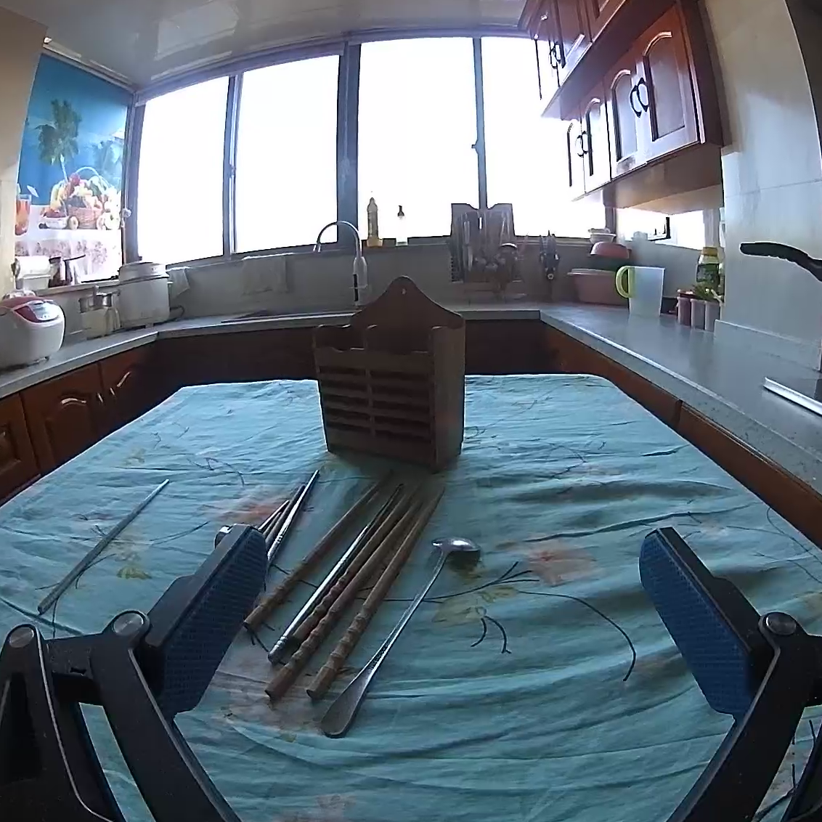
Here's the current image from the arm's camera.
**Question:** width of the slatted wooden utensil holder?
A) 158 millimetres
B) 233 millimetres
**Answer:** A

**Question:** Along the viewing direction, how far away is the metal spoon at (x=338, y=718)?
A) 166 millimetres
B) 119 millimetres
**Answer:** A

